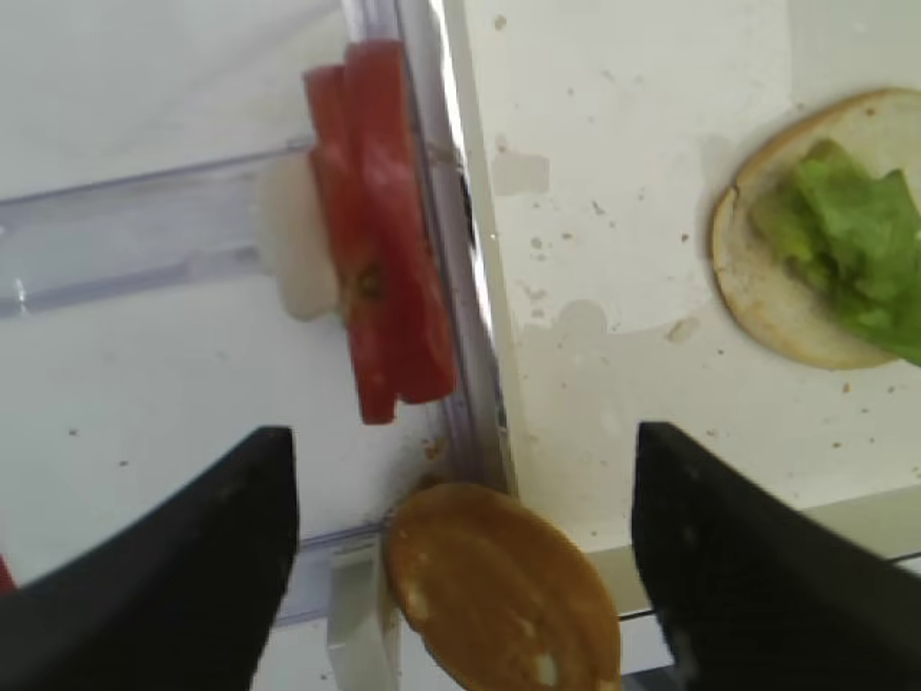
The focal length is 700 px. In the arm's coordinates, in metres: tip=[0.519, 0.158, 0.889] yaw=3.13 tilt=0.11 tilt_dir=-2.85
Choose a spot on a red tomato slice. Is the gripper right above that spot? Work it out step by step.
Red tomato slice: pixel (423, 373)
Going straight down, the gripper lands at: (442, 357)
Error right in the picture ≈ -0.004 m
Error up in the picture ≈ -0.004 m
Picture right, in the arm's axes = (cos(yaw), sin(yaw)) = (cos(3.13), sin(3.13)) = (-1.000, 0.012)
Picture up, in the arm's axes = (-sin(yaw), cos(yaw)) = (-0.012, -1.000)
Move = error right * picture right + error up * picture up = -0.004 * (-1.000, 0.012) + (-0.004) * (-0.012, -1.000) = (0.004, 0.004) m
Target = tip + move = (0.519, 0.158) + (0.004, 0.004) = (0.523, 0.162) m
Distance to move = sqrt(0.004^2 + 0.004^2) = 0.006 m
Lined up (within 0.02 m)? 0.006 < 0.02, so yes
